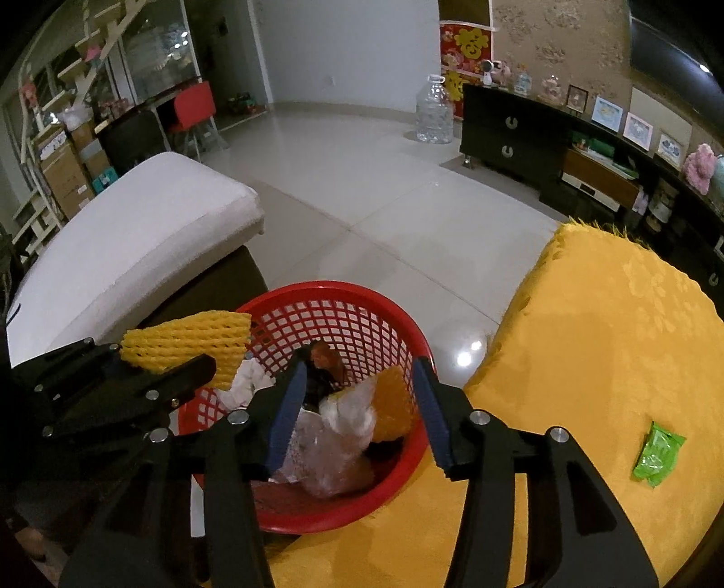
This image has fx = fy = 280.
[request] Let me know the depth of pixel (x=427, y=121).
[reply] Close to 138.2 cm.
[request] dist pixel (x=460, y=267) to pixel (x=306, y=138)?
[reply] Approximately 154.8 cm.
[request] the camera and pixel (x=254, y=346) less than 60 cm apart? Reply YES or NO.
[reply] YES
